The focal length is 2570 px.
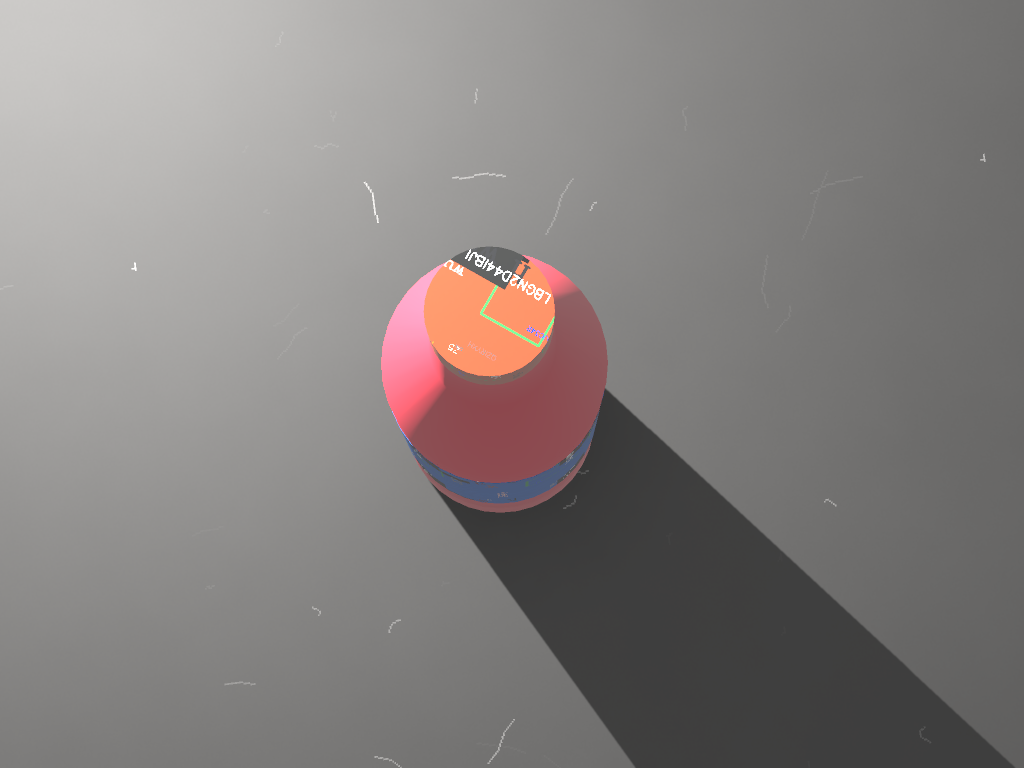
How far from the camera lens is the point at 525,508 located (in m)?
0.811

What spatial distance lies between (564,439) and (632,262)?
6.39 inches

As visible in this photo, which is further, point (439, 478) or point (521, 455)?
point (439, 478)

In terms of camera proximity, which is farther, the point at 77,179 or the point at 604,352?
the point at 77,179

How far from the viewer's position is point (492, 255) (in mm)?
588

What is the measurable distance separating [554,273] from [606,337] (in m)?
0.144

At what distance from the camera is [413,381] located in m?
0.656

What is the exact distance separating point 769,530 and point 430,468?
0.135m

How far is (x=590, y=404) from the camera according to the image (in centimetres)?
67.2

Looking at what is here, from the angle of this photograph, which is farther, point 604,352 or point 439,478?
point 439,478

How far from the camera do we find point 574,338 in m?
0.654

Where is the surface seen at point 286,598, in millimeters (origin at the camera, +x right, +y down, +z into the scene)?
(-71, 68, 810)

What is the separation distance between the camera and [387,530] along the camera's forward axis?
31.98 inches

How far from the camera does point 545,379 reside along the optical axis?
640 mm

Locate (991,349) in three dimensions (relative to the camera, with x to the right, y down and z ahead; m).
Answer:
(0.153, -0.011, 0.818)

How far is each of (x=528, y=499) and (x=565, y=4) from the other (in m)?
0.168

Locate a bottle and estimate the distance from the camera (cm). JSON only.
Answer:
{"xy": [496, 378], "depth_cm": 59.0}

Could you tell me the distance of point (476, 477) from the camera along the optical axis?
0.685 m
